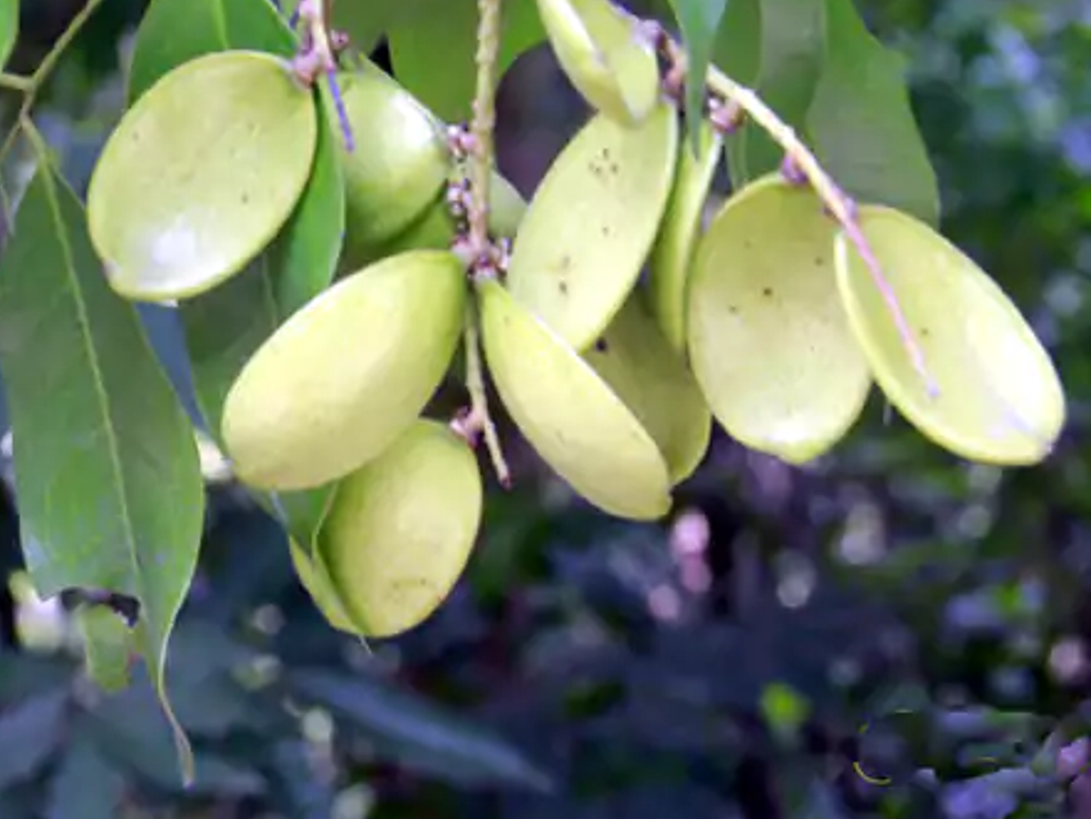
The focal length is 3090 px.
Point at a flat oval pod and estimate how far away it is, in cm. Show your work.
Position in the image: (775, 325)
Endpoints: (753, 181), (795, 461)
Size in pixels = sqrt((795 - 753)^2 + (461 - 181)^2) = 283 px
Real size: about 3.7 cm
Depth = focal length * real size / size in pixels = 3090 * 3.7 / 283 = 40.4 cm
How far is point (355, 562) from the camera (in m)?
0.420
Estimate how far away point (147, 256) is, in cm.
41.9
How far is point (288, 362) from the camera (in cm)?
39.4
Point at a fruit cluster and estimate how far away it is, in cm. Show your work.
Position in the image: (543, 305)
Endpoints: (97, 246), (1047, 357)
Size in pixels = sqrt((1047 - 97)^2 + (357 - 246)^2) = 956 px
Real size: about 12.6 cm
Depth = focal length * real size / size in pixels = 3090 * 12.6 / 956 = 40.7 cm
